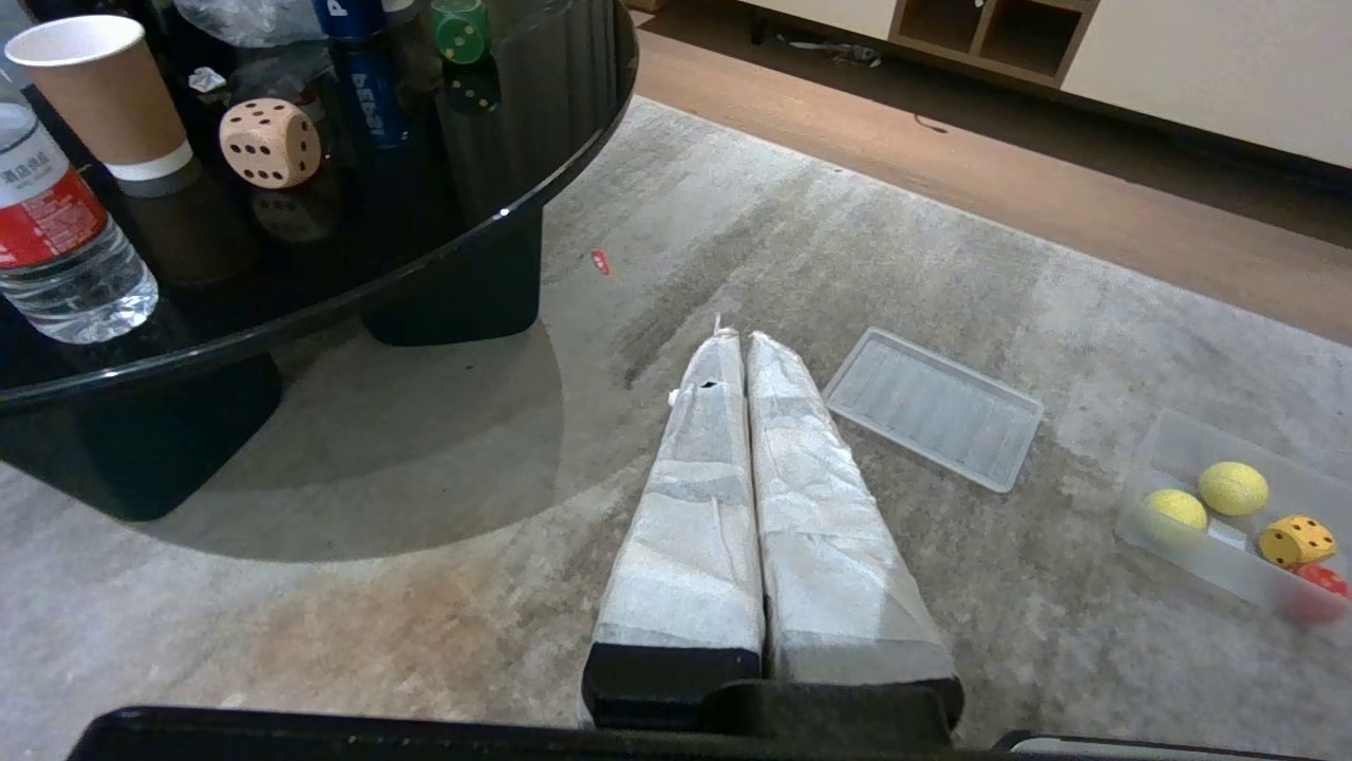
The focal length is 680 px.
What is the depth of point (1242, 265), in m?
1.196
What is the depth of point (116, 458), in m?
0.714
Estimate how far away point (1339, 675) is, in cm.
72.8
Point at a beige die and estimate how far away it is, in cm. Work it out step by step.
Pixel: (269, 138)
Opposite edges: (253, 99), (287, 186)
Size in pixels = sqrt((287 - 253)**2 + (186 - 99)**2) = 93 px
Real size ~ 6.6 cm
Depth = focal length * real size / size in pixels = 680 * 6.6 / 93 = 48.3 cm
